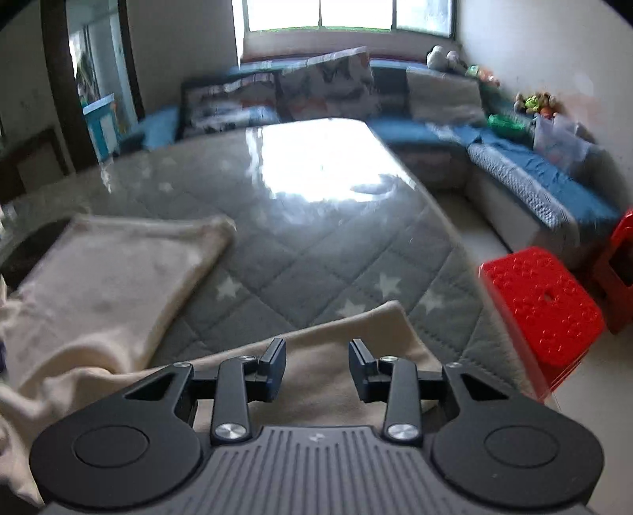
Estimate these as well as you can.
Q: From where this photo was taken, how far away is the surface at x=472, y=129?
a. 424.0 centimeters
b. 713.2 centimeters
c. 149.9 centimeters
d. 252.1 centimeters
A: c.
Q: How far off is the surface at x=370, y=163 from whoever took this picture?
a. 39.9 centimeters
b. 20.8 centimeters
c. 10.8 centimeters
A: a.
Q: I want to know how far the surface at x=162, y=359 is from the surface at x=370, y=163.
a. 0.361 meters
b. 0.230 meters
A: a.
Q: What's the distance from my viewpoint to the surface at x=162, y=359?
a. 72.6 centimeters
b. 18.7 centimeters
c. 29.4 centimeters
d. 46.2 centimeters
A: b.
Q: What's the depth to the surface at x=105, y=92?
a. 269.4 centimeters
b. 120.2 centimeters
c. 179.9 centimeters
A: a.
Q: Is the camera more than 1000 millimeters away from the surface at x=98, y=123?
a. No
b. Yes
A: b.
